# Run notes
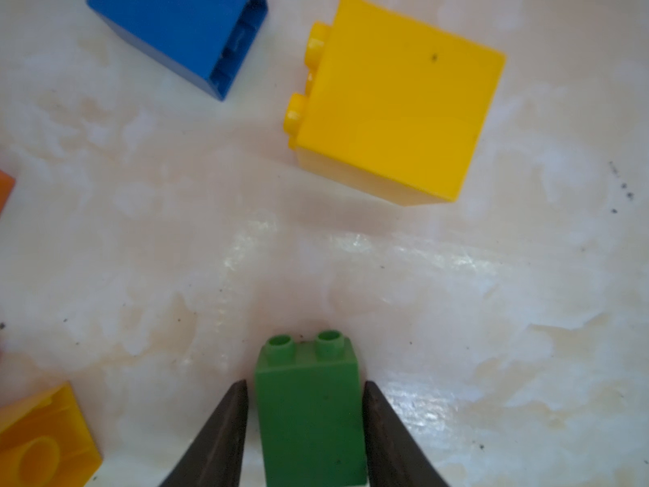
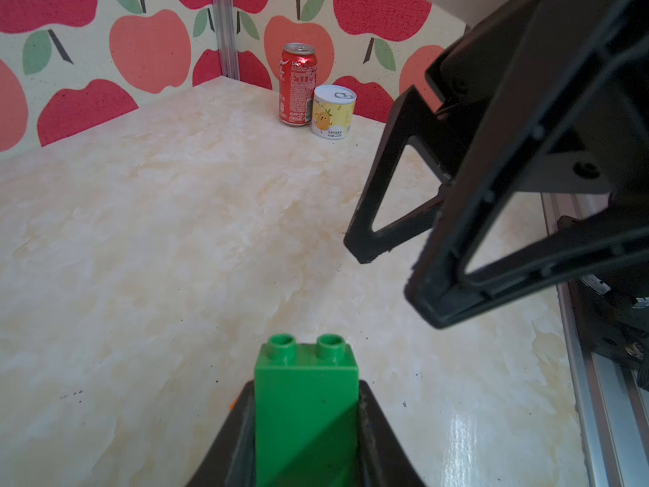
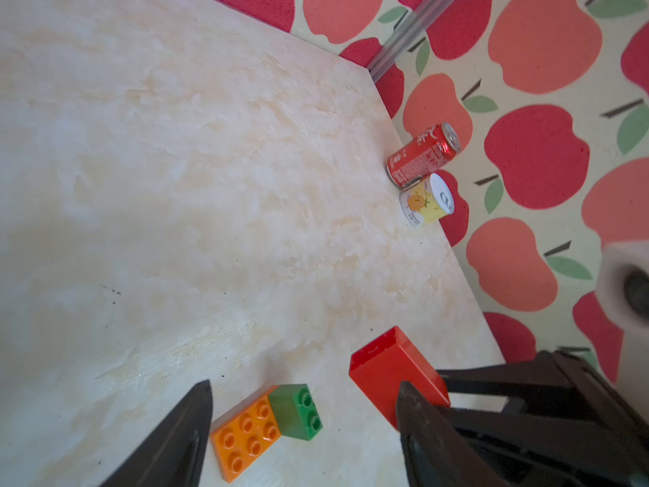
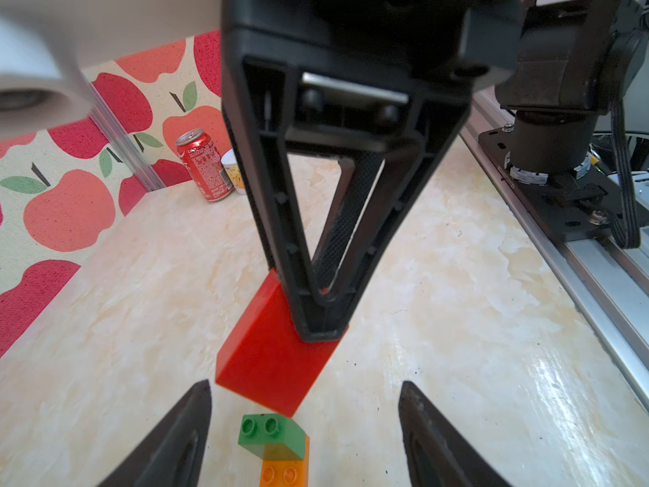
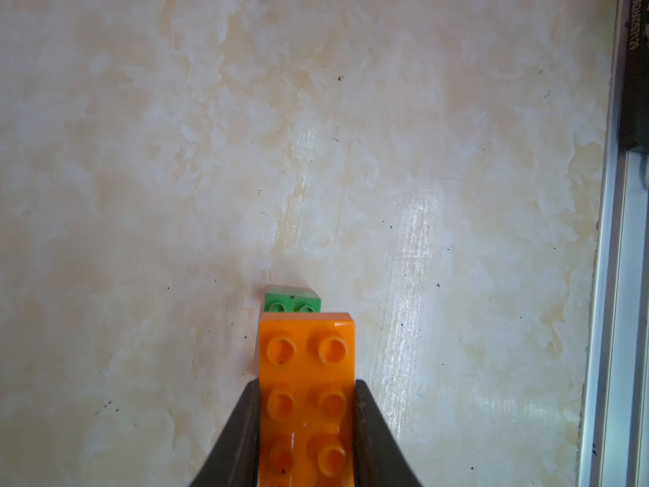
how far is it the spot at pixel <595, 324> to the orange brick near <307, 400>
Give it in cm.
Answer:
roughly 26.3 centimeters
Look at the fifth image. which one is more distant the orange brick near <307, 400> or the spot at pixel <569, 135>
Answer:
the spot at pixel <569, 135>
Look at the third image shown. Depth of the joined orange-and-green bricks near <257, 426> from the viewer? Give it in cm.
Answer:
roughly 21.3 centimeters
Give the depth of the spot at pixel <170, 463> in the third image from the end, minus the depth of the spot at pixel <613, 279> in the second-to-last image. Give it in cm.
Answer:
-16.3 centimeters
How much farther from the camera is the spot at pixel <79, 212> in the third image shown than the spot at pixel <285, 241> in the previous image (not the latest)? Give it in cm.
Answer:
11.1 centimeters
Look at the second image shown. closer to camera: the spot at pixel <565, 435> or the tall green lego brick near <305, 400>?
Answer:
the tall green lego brick near <305, 400>
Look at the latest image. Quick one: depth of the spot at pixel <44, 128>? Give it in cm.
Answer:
roughly 17.9 centimeters
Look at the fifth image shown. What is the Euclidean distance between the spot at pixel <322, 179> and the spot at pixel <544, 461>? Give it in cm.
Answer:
roughly 25.9 centimeters
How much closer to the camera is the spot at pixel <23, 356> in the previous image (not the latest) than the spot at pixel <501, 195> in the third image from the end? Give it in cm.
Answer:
22.6 centimeters
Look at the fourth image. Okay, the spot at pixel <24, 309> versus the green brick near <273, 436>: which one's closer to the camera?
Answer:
the green brick near <273, 436>
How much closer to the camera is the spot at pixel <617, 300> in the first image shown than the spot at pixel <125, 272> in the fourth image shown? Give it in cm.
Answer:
33.8 centimeters
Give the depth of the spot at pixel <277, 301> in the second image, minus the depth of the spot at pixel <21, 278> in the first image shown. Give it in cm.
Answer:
17.6 centimeters
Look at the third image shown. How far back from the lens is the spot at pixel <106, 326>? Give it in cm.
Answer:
roughly 17.8 centimeters
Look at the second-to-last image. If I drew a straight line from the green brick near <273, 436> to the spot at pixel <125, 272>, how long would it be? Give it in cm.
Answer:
roughly 42.2 centimeters
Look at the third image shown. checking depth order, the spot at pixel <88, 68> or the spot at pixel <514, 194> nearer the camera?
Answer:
the spot at pixel <88, 68>
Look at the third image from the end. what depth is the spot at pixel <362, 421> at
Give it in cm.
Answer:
roughly 29.3 centimeters
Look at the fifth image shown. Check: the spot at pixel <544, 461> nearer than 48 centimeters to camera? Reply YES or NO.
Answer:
YES
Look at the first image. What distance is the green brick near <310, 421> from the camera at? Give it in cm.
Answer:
roughly 8.1 centimeters
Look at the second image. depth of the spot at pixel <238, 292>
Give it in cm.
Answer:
roughly 26.6 centimeters
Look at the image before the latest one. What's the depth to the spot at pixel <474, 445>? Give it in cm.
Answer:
roughly 18.0 centimeters
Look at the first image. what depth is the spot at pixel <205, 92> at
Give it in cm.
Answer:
roughly 8.7 centimeters
